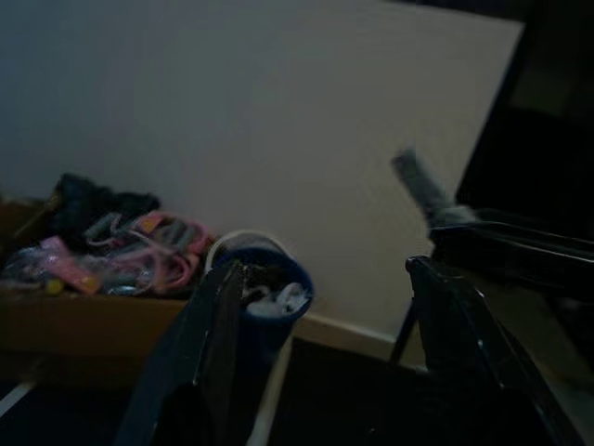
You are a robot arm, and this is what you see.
(1) Which one is more in the foreground, the point at (x=402, y=347) or the point at (x=290, y=430)? Answer in a sentence.
Solution: Out of the point at (x=402, y=347) and the point at (x=290, y=430), closest to the camera is the point at (x=290, y=430).
(2) Give me the direct distance from the point at (x=218, y=110) to the point at (x=310, y=258). In metres, please. Answer in a sentence.
Solution: Between the point at (x=218, y=110) and the point at (x=310, y=258), the distance is 0.469 m.
(3) What's the camera depth reading for the point at (x=447, y=317) (metres)? Answer in a sentence.
Solution: The depth at the point at (x=447, y=317) is 0.084 m.
(4) When you look at this picture and think about how far things are from the camera, which would you say is nearer, the point at (x=328, y=146) or the point at (x=310, y=258)? Answer in a sentence.
Solution: From the camera's viewpoint, the closer of the point at (x=328, y=146) and the point at (x=310, y=258) is the point at (x=328, y=146).
(5) From this vantage point, how far off is the blue bin at (x=270, y=289) (metres)? Answer in a sentence.
Solution: The blue bin at (x=270, y=289) appears at a camera distance of 0.978 m.
(6) Is the gap between the camera and the point at (x=144, y=239) smaller than 2 m?
Solution: yes
(7) Estimate the distance that separates the blue bin at (x=270, y=289) and the point at (x=402, y=347). In metres, please. Answer in a sentence.
Solution: A straight line from the blue bin at (x=270, y=289) to the point at (x=402, y=347) would be 0.439 m long.
(8) What depth would a depth sensor at the camera report for the point at (x=218, y=110) (metres)? Answer in a sentence.
Solution: The distance between the lens and the point at (x=218, y=110) is 0.948 m.
